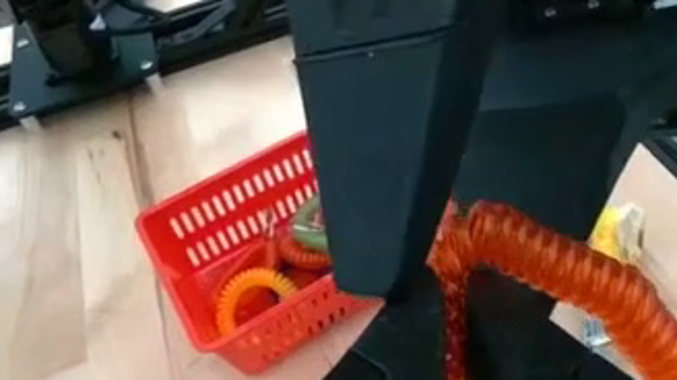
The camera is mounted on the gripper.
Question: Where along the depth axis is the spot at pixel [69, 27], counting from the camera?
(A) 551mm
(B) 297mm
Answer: (A)

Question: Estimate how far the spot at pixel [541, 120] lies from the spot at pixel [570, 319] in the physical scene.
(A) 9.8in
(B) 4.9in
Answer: (A)

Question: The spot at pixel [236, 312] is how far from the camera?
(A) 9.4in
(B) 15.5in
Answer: (B)

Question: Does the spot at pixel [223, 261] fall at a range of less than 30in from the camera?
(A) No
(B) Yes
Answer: (B)

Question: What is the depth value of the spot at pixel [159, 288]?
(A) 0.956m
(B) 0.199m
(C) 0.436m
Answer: (C)

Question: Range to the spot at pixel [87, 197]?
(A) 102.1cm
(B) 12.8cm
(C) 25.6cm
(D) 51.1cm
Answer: (D)

